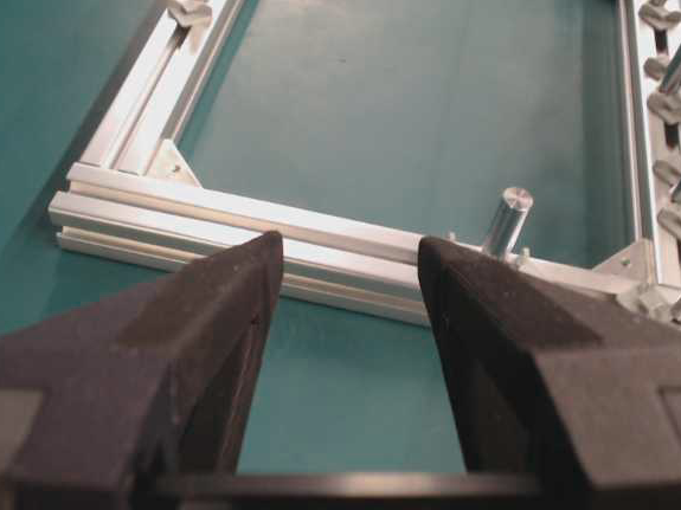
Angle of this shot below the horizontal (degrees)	54
